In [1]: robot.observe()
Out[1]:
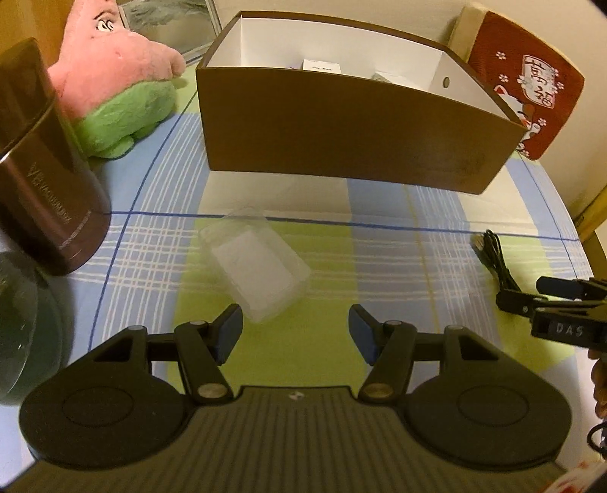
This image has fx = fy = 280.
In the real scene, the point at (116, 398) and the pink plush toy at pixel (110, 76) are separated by 285 millimetres, point to point.
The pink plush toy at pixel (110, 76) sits 198 millimetres from the camera.
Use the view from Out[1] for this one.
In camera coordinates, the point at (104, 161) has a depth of 276 millimetres.
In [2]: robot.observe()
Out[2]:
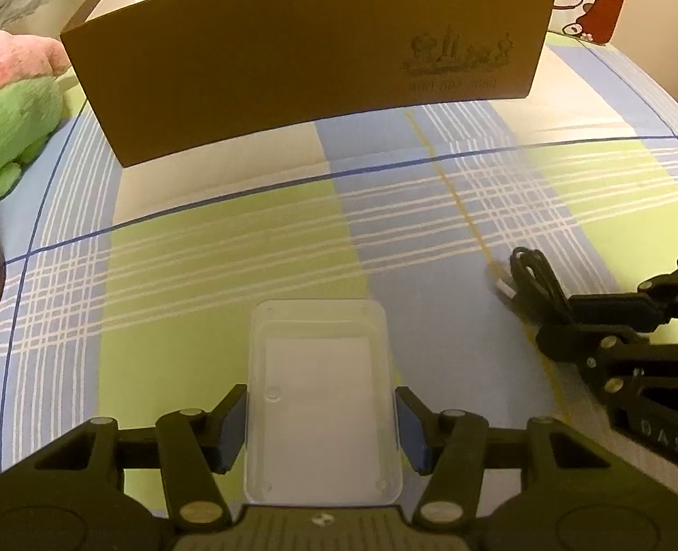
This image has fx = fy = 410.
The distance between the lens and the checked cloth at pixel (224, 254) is 219 millimetres.
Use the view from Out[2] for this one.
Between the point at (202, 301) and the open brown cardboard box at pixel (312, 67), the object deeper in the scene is the open brown cardboard box at pixel (312, 67).
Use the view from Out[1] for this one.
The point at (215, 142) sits 248 millimetres from the camera.
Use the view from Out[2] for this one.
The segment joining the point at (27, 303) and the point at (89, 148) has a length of 148 millimetres.
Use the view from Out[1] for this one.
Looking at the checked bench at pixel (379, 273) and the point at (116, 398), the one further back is the checked bench at pixel (379, 273).
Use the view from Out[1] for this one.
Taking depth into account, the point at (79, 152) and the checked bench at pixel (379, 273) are 283 millimetres apart.
